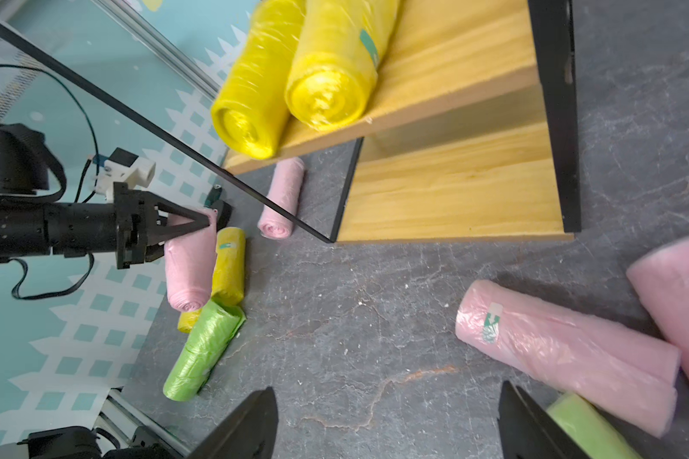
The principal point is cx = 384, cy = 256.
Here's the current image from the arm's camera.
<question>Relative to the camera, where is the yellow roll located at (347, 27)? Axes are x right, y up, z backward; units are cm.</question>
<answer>(-2.0, 11.9, -16.6)</answer>
